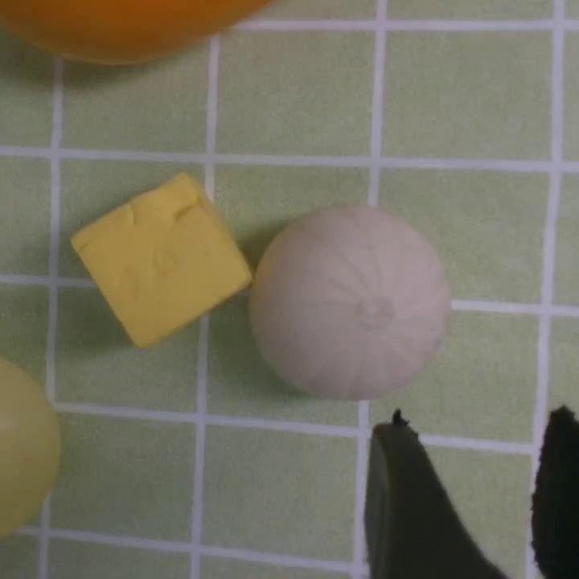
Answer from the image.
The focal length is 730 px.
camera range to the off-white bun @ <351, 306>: 17.6 centimeters.
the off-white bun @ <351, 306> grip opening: 4.8 centimeters.
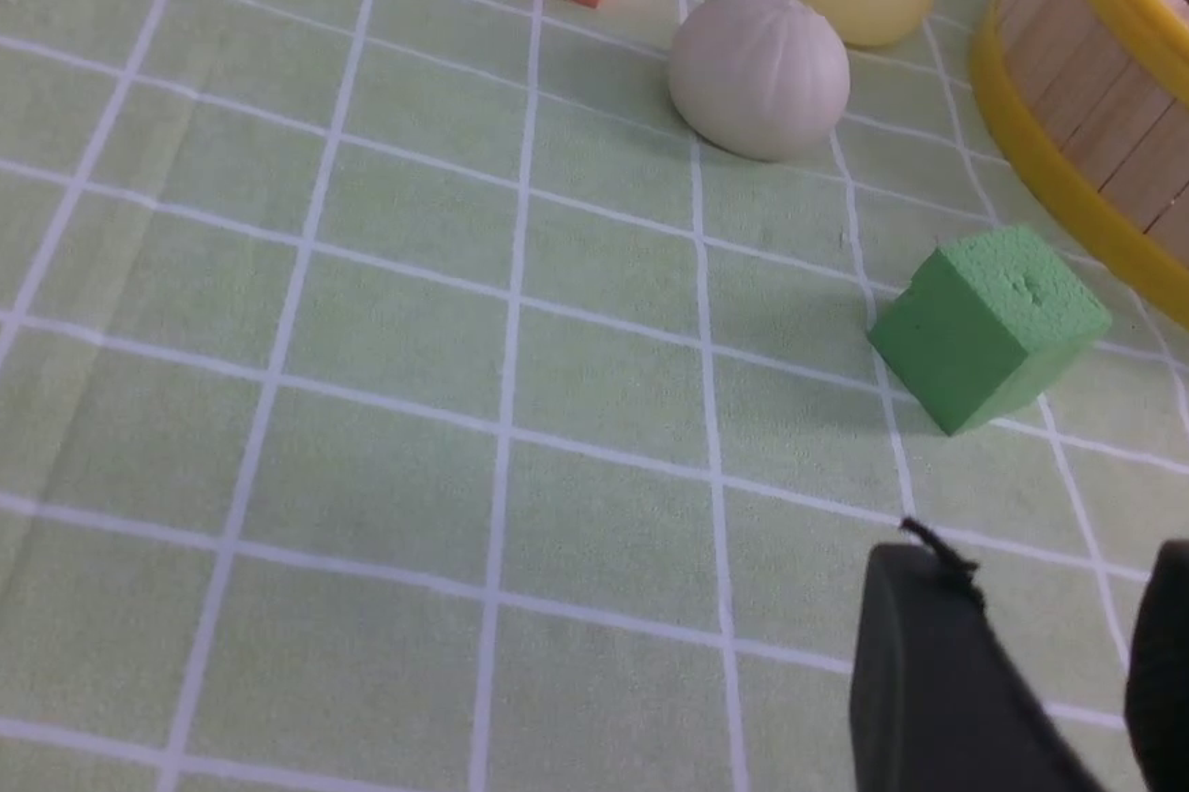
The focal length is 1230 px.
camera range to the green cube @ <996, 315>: 28.0 centimeters.
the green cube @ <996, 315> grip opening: 4.8 centimeters.
